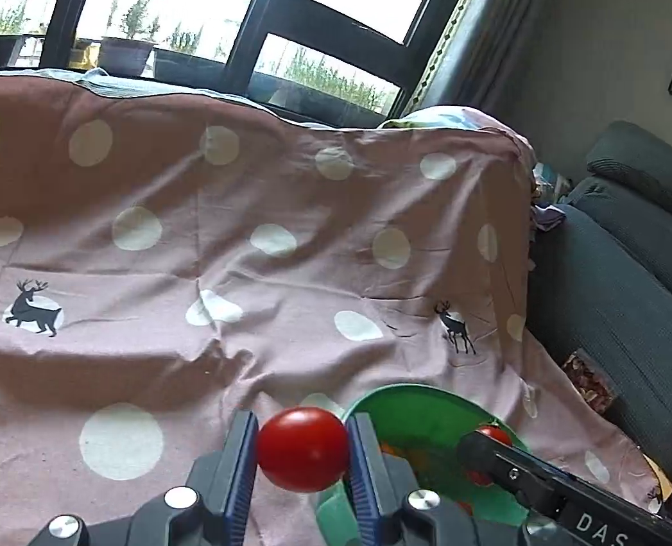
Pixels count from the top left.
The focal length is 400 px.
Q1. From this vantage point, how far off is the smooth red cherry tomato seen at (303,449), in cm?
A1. 10.0 centimetres.

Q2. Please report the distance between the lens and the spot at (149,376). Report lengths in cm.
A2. 28.7 centimetres.

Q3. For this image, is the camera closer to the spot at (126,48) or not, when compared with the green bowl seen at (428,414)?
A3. Nope.

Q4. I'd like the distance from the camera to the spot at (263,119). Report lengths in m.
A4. 0.620 metres.

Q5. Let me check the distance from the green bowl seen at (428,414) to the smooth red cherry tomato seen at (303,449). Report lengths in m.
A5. 0.264 metres.

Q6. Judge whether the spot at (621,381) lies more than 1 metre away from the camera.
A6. Nope.

